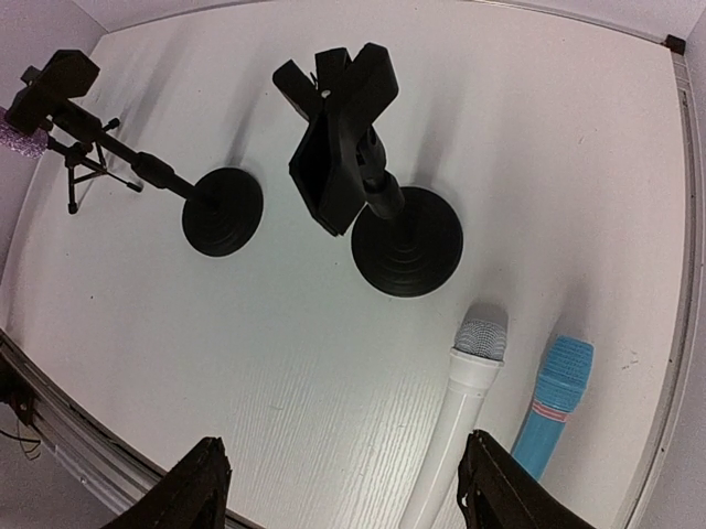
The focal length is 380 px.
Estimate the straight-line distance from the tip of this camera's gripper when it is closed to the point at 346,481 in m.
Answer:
0.298

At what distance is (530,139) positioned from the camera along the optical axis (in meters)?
0.357

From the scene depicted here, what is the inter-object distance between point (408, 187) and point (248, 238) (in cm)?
18.6

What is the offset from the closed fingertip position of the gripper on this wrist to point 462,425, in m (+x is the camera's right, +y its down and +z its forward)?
(0.101, 0.085, 0.200)

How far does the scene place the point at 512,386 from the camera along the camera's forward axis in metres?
0.319

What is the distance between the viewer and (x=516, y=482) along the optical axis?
0.217 feet

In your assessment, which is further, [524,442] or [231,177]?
[231,177]

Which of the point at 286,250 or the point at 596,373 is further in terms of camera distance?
the point at 286,250

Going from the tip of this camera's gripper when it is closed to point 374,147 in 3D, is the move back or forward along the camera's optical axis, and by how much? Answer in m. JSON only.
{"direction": "forward", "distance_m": 0.089}

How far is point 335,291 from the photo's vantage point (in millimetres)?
383

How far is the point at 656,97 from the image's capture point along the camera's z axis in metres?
0.320

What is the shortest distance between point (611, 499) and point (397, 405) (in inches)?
9.92

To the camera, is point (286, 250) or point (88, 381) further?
point (88, 381)

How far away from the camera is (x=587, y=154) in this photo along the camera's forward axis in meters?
0.336

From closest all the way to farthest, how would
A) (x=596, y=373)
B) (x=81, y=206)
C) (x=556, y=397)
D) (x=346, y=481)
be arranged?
(x=556, y=397)
(x=596, y=373)
(x=346, y=481)
(x=81, y=206)

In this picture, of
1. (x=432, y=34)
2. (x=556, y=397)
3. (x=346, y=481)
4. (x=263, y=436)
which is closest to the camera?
(x=556, y=397)

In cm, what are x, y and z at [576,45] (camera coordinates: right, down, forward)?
(28.9, -27.5, 35.9)

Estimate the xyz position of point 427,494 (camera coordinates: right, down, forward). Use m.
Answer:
(0.074, 0.206, 0.293)

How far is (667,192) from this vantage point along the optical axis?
0.992ft

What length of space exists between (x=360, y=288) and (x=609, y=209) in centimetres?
27.3

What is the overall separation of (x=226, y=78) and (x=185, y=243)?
0.817 ft

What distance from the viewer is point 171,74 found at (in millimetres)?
533

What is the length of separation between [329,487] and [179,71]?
0.633 meters

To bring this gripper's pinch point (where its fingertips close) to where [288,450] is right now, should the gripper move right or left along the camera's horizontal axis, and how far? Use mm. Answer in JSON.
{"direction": "left", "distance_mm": 59}

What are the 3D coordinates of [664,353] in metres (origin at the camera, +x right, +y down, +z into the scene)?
(0.318, 0.088, 0.278)

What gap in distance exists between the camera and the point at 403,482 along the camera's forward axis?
327mm

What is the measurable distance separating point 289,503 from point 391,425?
0.479ft
